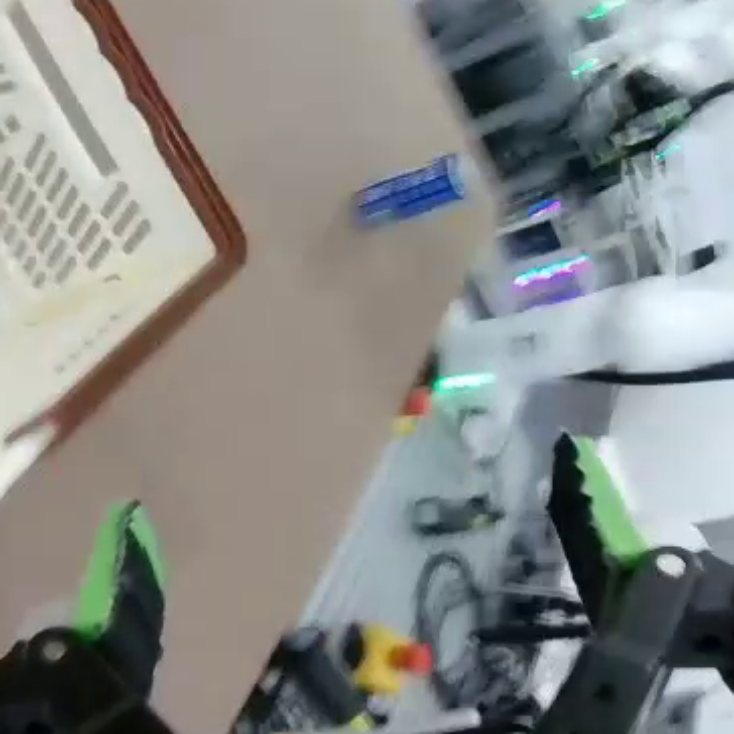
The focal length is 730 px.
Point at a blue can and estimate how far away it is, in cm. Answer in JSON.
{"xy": [408, 194], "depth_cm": 79.4}
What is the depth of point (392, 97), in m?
0.964
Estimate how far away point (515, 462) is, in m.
1.283
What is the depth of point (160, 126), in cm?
33.8
